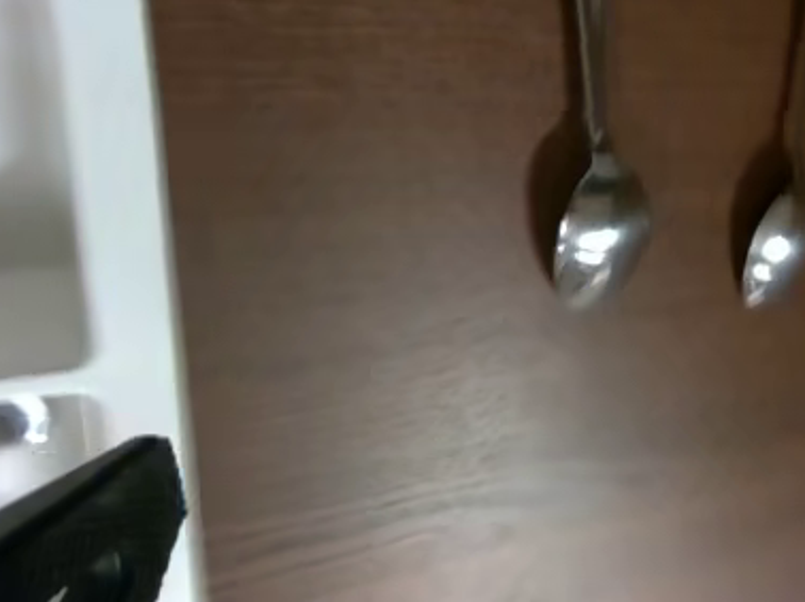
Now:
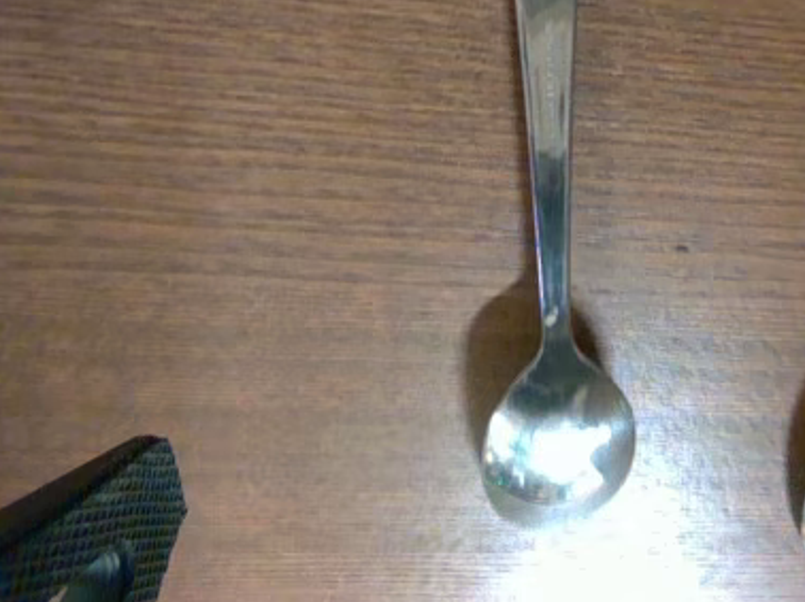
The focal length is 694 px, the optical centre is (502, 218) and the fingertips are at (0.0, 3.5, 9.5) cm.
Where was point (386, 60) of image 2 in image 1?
out of view
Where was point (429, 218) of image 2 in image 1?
[504, 75]
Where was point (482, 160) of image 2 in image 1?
[539, 29]
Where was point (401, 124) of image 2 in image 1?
[484, 4]
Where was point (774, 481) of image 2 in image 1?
[722, 257]
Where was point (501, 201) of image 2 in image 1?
[552, 59]
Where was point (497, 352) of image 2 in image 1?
[551, 175]
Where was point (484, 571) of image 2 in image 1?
[543, 349]
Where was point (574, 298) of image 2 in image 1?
[601, 130]
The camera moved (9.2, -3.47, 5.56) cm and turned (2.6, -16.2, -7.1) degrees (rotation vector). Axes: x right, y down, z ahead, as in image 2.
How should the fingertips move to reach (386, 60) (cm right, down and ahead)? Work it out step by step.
In image 1: out of view, so can't triangulate
Depth by eye ≈ 16.5 cm
Right of the camera = (x - centre x) * depth / focal length = (386 - 502) * 16.5 / 694 = -2.8 cm
Down from the camera = (y - centre y) * depth / focal length = (60 - 218) * 16.5 / 694 = -3.8 cm
From the fingertips = (right, down, depth) - fingertips = (-2.8, -3.8, 16.5) - (0.0, 3.5, 9.5) = (-2.8, -7.3, 7.0) cm
Between the fingers? no
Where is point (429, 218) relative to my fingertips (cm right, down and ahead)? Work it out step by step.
In image 1: (504, 75)
Lens distortion: small
Without the rotation = (504, 75) rotated by (-2.6, 16.2, 7.1) degrees = (721, 116)
Disparity in x = 721 - 429 = 292 px
Pixels from centre = 721 - 502 = 219 px
Depth = (focal length * move right - pixels from centre * move ahead) / disparity = (694 * 9.2 - 219 * 5.56) / 292 = (6384.8 - 1217.64) / 292 = 5167.16 / 292 = 17.7 cm
Right of the camera = (x - centre x) * depth / focal length = (429 - 502) * 17.7 / 694 = -1.9 cm
Down from the camera = (y - centre y) * depth / focal length = (218 - 218) * 17.7 / 694 = 0.0 cm
From the fingertips = (right, down, depth) - fingertips = (-1.9, 0.0, 17.7) - (0.0, 3.5, 9.5) = (-1.9, -3.5, 8.2) cm
Between the fingers? no
